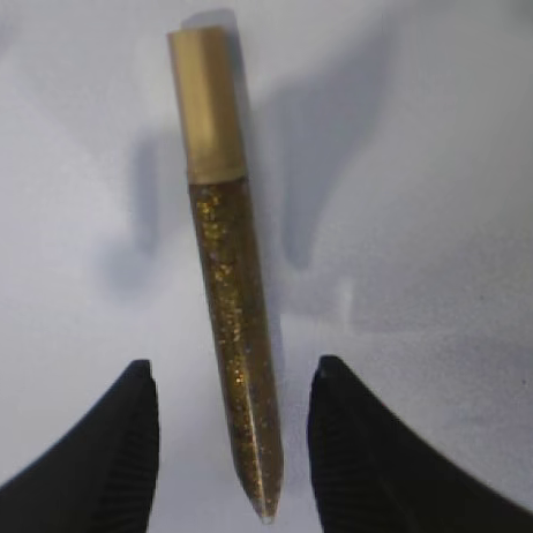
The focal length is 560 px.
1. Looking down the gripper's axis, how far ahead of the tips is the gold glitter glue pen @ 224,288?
roughly 2.2cm
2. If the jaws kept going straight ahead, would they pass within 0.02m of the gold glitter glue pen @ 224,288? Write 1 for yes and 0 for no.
1
